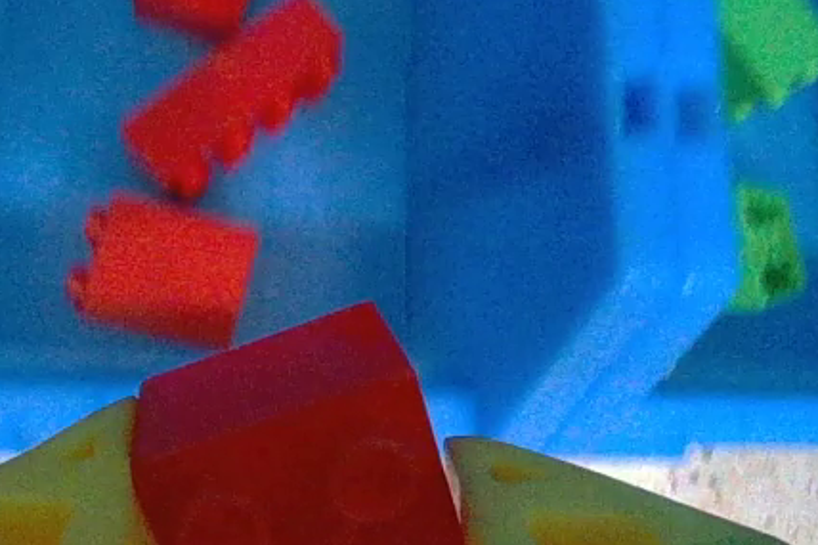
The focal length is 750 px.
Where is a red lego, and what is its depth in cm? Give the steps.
Pixel: (281, 62)
Edge pixels: (147, 169), (331, 20)
Span in the image = √((331 − 147)² + (169 − 20)²) = 237 px
True span ≈ 6.6 cm
Distance = focal length × true span ÷ span in the image = 750 × 6.6 ÷ 237 = 20.9 cm
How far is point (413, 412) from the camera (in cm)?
7.6
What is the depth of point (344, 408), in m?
0.075
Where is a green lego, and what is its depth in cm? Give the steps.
Pixel: (773, 272)
Edge pixels: (767, 306), (773, 192)
Span in the image = √((773 − 767)² + (306 − 192)²) = 114 px
True span ≈ 3.5 cm
Distance = focal length × true span ÷ span in the image = 750 × 3.5 ÷ 114 = 23.0 cm
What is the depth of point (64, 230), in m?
0.213
